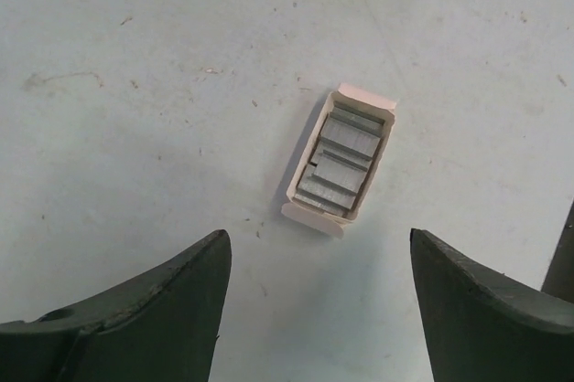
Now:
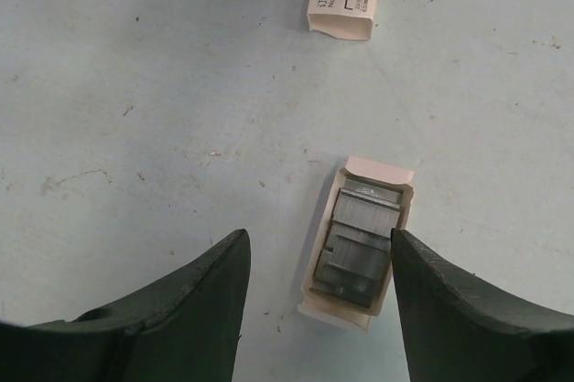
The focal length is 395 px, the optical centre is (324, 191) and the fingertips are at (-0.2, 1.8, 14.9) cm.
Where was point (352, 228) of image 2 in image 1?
[336, 147]
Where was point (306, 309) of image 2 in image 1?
[288, 212]
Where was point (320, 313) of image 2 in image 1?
[301, 216]
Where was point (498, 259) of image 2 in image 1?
[459, 188]
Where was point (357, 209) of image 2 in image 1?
[342, 132]
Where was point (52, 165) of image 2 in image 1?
[39, 62]
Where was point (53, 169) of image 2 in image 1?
[40, 66]
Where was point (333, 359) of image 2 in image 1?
[308, 261]
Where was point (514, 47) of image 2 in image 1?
[490, 16]
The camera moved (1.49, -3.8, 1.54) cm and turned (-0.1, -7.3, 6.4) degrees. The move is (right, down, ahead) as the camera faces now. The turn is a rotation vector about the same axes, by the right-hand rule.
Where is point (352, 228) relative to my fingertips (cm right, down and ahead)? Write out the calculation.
In image 1: (336, 147)
Lens distortion: small
Corrected for the turn = (336, 147) rotated by (0.1, 7.3, -6.4) degrees = (382, 142)
Disparity in y = 142 - 228 = -86 px
Pixels from centre = 142 - 191 = -49 px
Depth = (focal length * move down - pixels from centre * move ahead) / disparity = (395 * (-3.8) - (-49) * 1.54) / (-86) = (-1501 - (-75.46)) / (-86) = -1425.54 / (-86) = 16.6 cm
Right of the camera = (x - centre x) * depth / focal length = (352 - 324) * 16.6 / 395 = 1.2 cm
Down from the camera = (y - centre y) * depth / focal length = (228 - 191) * 16.6 / 395 = 1.6 cm
Offset = (right, down, depth) - fingertips = (1.2, 1.6, 16.6) - (-0.2, 1.8, 14.9) = (1.4, -0.2, 1.7) cm
Between the fingers? maybe
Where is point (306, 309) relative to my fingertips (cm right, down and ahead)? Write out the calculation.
In image 1: (288, 212)
Lens distortion: small
Corrected for the turn = (288, 212) rotated by (0.1, 7.3, -6.4) degrees = (341, 212)
Disparity in y = 212 - 309 = -97 px
Pixels from centre = 212 - 191 = 21 px
Depth = (focal length * move down - pixels from centre * move ahead) / disparity = (395 * (-3.8) - 21 * 1.54) / (-97) = (-1501 - 32.34) / (-97) = -1533.34 / (-97) = 15.8 cm
Right of the camera = (x - centre x) * depth / focal length = (306 - 324) * 15.8 / 395 = -0.7 cm
Down from the camera = (y - centre y) * depth / focal length = (309 - 191) * 15.8 / 395 = 4.7 cm
Offset = (right, down, depth) - fingertips = (-0.7, 4.7, 15.8) - (-0.2, 1.8, 14.9) = (-0.5, 2.9, 0.9) cm
Between the fingers? no
